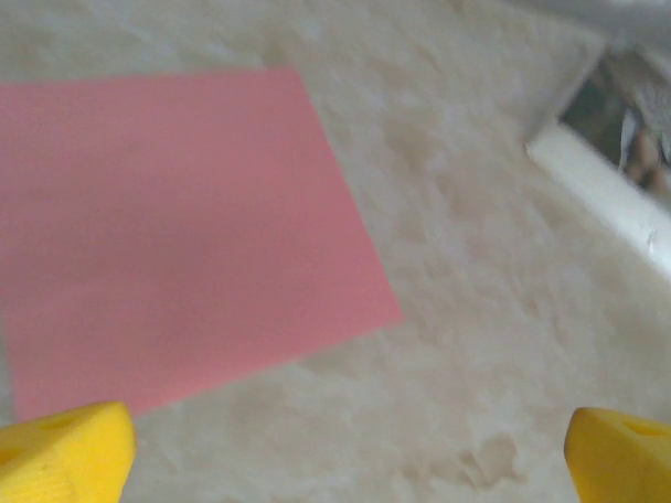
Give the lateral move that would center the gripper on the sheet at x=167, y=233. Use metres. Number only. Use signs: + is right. -0.099
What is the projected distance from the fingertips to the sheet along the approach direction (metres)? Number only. 0.150
